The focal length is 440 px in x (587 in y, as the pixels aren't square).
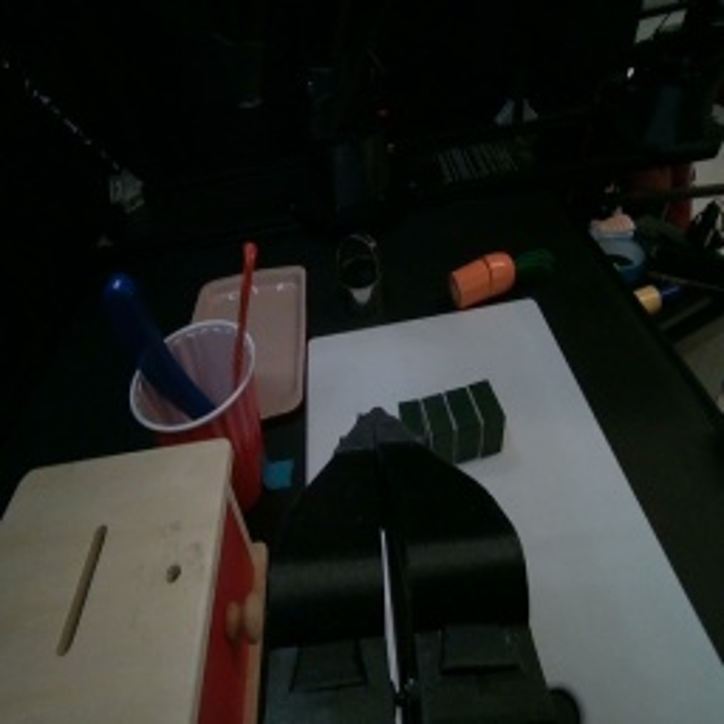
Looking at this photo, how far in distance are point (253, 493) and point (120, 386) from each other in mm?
248

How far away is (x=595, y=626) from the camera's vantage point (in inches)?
11.84

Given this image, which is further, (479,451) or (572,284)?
(572,284)

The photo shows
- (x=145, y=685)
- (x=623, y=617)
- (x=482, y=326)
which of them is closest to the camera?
(x=145, y=685)

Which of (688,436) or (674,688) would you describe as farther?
(688,436)

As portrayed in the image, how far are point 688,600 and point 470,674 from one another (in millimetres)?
335

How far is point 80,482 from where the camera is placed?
0.927 ft

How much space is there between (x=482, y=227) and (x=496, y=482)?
13.06 inches

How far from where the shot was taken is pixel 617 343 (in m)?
0.457

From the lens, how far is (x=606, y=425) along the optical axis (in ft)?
1.309

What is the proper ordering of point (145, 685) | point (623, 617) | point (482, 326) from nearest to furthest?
point (145, 685) < point (623, 617) < point (482, 326)

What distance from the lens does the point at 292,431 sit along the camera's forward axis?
0.443m

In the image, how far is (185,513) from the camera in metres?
0.260

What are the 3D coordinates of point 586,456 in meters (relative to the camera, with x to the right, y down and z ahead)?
(0.196, 0.057, 0.379)

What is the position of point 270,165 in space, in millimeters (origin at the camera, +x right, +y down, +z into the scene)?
(-169, -279, 792)

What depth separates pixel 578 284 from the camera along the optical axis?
520 millimetres

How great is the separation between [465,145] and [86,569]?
2.403 ft

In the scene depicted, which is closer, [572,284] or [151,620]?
[151,620]

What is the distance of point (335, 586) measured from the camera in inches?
2.58

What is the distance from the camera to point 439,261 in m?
0.581

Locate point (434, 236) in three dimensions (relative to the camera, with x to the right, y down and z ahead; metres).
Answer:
(0.101, -0.142, 0.616)

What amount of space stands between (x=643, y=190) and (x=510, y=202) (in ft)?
0.655

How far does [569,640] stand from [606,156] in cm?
59.3
